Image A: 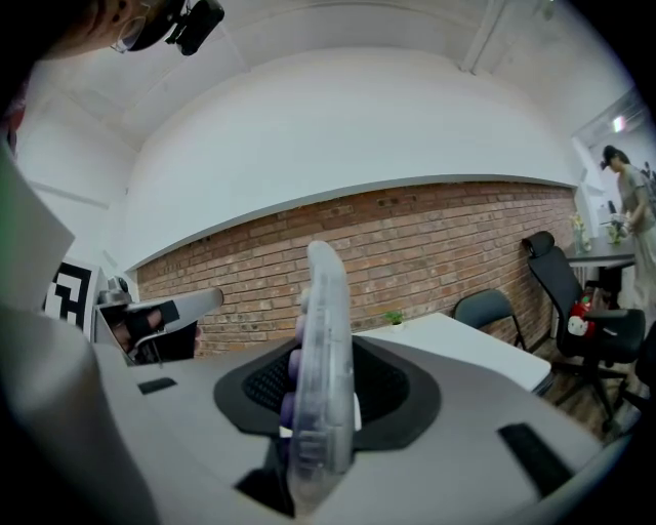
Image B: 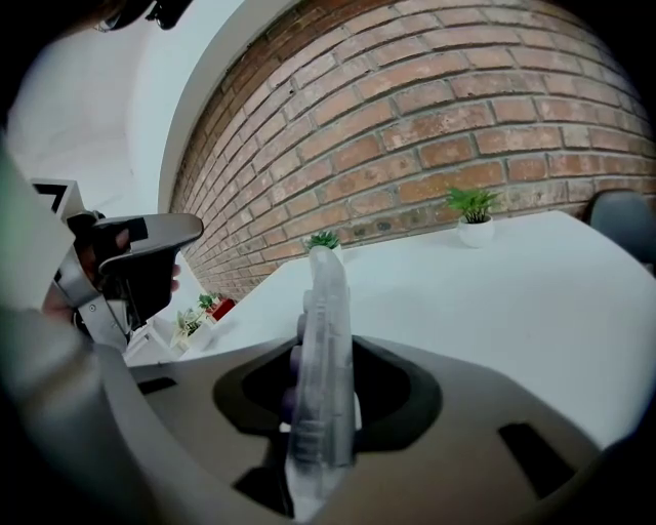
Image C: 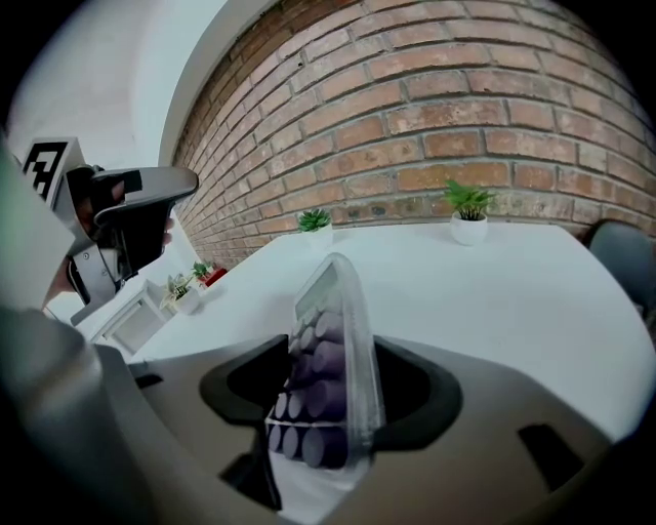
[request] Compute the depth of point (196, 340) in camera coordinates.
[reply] Approx. 18.3 centimeters.
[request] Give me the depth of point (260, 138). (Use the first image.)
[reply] Approx. 67.7 centimeters.
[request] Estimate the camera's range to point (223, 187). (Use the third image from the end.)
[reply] Approx. 68.3 centimeters.
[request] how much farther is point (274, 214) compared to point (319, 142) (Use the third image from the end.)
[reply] Approx. 15.2 centimeters.
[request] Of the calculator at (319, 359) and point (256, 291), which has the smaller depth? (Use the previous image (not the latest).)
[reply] The calculator at (319, 359).
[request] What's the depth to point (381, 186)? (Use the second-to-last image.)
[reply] Approx. 30.1 centimeters.
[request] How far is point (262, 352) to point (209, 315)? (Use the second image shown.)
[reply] Approx. 134.5 centimeters.
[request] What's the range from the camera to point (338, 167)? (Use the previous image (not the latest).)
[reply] Approx. 31.8 centimeters.
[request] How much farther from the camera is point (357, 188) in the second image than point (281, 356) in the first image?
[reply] 24.8 centimeters.
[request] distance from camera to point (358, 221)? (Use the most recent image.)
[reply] Approx. 37.8 centimeters.
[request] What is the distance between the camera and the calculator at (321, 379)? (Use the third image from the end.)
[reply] Approx. 6.7 centimeters.
